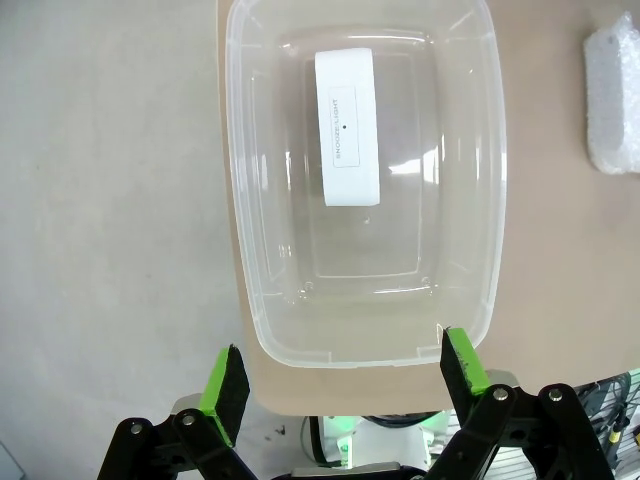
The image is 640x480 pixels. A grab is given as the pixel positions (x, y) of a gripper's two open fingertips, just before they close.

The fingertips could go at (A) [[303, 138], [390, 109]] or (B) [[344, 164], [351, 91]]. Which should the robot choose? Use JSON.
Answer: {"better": "A", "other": "too_narrow"}

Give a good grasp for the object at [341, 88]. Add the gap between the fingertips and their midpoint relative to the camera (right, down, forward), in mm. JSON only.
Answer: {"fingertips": [[310, 130], [385, 125]], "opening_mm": 68, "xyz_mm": [25, -105, 313]}

